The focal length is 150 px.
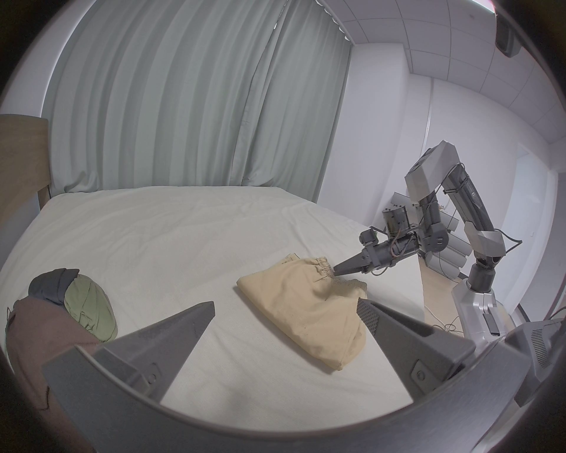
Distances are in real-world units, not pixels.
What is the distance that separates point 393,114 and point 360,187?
1.138 metres

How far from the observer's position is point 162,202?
637 millimetres

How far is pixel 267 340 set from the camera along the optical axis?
0.229m

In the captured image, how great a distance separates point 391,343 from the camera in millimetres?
54

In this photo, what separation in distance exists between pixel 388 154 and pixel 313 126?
1.133 m

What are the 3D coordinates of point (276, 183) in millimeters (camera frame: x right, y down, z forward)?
(-66, -486, 1687)

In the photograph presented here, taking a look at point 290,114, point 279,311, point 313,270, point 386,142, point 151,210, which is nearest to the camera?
point 279,311

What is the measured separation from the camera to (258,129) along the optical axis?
123.1 centimetres

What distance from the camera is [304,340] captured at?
0.215m

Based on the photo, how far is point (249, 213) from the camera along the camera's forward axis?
750 millimetres

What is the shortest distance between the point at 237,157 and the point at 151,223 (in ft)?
3.156

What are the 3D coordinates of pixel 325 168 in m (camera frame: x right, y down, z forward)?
(0.612, -0.840, 2.064)

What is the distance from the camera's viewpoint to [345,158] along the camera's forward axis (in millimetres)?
1945

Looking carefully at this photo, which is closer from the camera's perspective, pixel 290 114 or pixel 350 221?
pixel 350 221

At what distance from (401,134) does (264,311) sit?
2874mm

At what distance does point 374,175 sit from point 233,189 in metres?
1.841

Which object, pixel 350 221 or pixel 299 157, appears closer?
pixel 350 221

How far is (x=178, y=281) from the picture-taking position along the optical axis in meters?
0.285

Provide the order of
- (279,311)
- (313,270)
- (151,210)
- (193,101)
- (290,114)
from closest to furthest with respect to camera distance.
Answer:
(279,311) → (313,270) → (151,210) → (193,101) → (290,114)

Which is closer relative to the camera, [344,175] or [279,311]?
[279,311]

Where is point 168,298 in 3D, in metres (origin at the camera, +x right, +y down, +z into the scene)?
(-0.225, 0.140, 0.241)

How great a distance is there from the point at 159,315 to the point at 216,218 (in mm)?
467

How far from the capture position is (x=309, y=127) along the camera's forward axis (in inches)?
62.51
